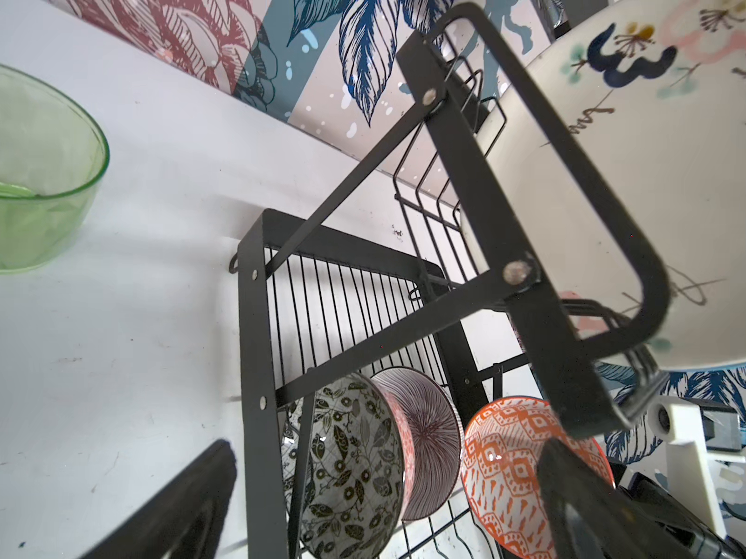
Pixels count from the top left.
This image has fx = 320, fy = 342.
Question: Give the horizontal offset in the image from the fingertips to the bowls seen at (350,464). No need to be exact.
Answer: 0.03 meters to the left

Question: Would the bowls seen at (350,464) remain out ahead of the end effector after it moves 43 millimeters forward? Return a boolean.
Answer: True

